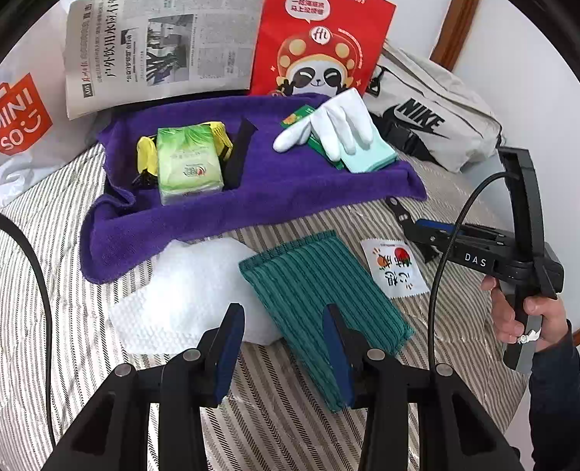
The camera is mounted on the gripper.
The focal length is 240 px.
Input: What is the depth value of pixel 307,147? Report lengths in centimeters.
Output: about 29.9 cm
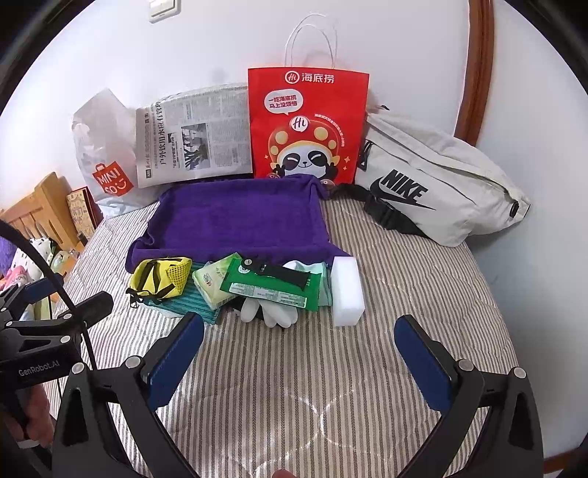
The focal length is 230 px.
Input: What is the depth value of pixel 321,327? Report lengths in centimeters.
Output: about 28.3 cm
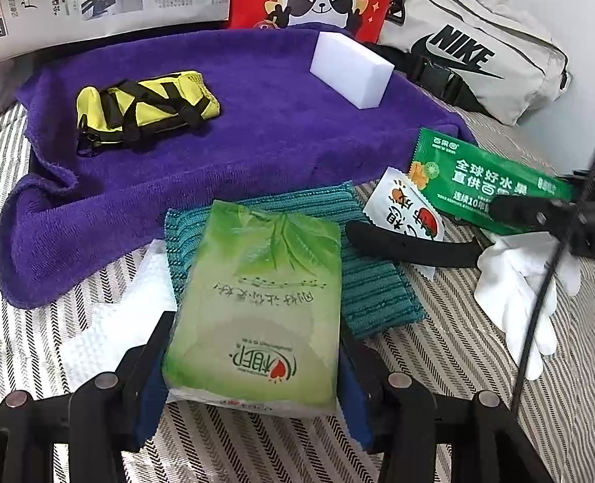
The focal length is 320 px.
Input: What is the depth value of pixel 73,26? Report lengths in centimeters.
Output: about 18.1 cm
